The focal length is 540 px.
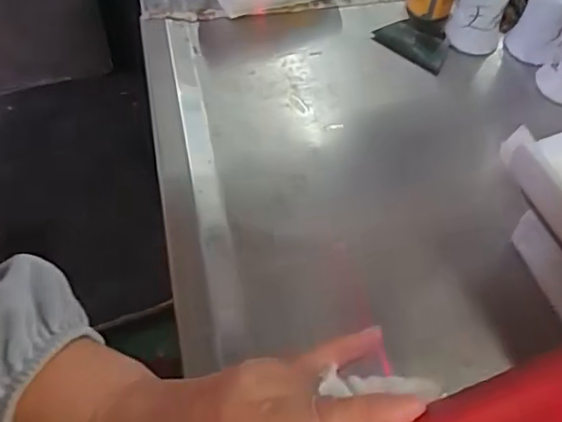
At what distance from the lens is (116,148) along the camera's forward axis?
4.074ft

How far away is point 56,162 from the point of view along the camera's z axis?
1243 millimetres

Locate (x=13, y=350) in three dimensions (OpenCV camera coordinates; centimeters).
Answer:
(-12.6, 6.4, 29.9)

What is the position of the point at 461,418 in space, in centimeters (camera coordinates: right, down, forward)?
(8.1, 9.0, 24.7)

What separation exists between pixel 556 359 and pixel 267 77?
14.33 inches

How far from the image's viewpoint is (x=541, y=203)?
1.060ft

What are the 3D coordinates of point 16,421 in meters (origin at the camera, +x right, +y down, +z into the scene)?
(-0.121, 0.096, 0.297)

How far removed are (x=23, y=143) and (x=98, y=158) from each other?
0.161m

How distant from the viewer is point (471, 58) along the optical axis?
546 mm

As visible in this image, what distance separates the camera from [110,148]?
48.91 inches

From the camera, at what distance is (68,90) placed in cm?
129.3

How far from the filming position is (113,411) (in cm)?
29.4

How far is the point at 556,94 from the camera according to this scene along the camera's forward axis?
1.640 ft

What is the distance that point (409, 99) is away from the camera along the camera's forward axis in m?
0.597

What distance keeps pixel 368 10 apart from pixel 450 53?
0.110 metres

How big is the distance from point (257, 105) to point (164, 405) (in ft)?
0.927
